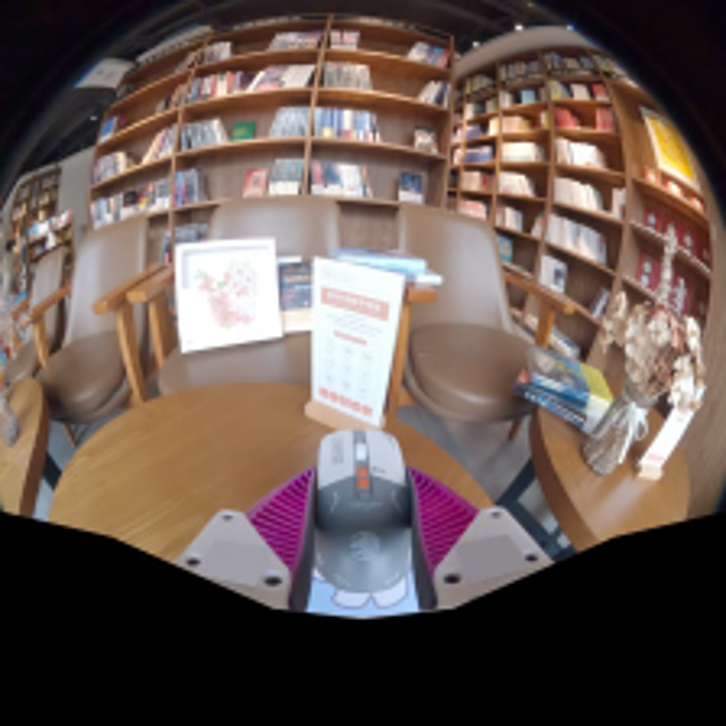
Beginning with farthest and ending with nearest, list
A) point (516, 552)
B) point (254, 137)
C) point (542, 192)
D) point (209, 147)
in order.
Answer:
point (542, 192), point (254, 137), point (209, 147), point (516, 552)

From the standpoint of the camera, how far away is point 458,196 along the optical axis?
3.021 meters

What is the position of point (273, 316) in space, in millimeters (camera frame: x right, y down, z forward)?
(-241, -124, 738)

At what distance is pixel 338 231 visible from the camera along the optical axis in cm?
83.6

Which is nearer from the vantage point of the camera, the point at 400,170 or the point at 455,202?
the point at 400,170

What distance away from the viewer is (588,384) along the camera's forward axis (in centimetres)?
44.4

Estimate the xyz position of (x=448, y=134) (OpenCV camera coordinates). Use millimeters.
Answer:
(544, -1439, 1289)

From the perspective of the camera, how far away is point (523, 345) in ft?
2.953

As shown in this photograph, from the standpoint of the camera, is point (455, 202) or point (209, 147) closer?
point (209, 147)

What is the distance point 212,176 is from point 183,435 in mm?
1905

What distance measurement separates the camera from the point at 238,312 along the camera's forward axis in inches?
27.42

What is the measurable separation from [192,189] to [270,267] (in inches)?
48.47

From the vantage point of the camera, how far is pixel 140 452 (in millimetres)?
274

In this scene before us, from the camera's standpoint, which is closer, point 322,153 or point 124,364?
point 124,364

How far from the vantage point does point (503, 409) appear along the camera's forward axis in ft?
2.078

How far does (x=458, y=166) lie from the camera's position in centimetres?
279.7

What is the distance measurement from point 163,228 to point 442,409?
6.962ft

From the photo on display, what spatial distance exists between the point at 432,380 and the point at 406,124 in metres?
1.863

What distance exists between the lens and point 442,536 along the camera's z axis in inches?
3.28

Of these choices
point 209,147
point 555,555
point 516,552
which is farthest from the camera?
point 209,147

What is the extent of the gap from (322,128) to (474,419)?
166.4 centimetres

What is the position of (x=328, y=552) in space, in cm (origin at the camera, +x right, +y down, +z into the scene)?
(-1.7, 9.6, 11.8)

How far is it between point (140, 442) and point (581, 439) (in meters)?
0.701
